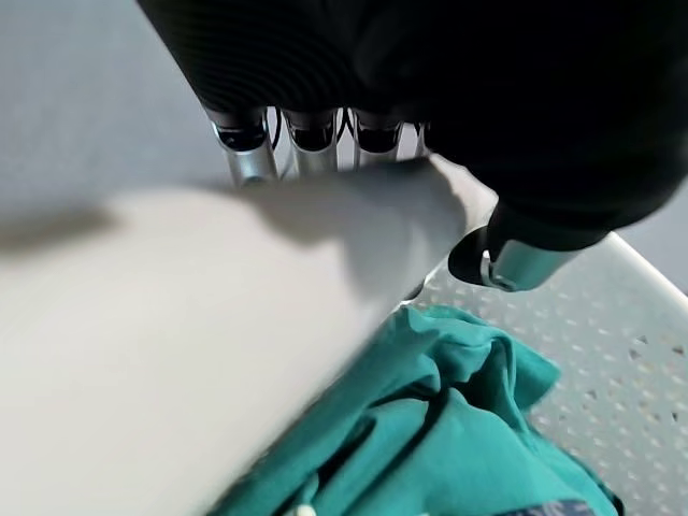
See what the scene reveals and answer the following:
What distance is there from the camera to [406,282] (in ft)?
0.307

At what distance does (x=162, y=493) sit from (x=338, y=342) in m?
0.041

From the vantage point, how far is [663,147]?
0.162ft

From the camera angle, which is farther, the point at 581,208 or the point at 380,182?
the point at 380,182

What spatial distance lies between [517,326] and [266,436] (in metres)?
0.195

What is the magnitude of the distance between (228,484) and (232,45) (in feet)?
0.275

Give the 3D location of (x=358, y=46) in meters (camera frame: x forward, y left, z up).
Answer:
(0.054, -0.001, 0.037)

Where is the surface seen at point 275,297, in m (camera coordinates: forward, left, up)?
(0.069, 0.015, -0.004)

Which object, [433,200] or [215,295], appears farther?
[433,200]

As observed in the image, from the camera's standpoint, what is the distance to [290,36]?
57 millimetres

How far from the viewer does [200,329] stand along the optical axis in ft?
0.198

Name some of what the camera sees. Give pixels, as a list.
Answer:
- teal cloth (429,431)

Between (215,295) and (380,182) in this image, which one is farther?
(380,182)

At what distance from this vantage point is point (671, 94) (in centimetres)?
4.4

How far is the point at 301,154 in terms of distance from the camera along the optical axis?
11.5 cm

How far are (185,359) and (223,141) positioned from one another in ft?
0.257

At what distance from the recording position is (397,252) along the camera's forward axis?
88 millimetres

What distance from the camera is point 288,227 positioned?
0.074m
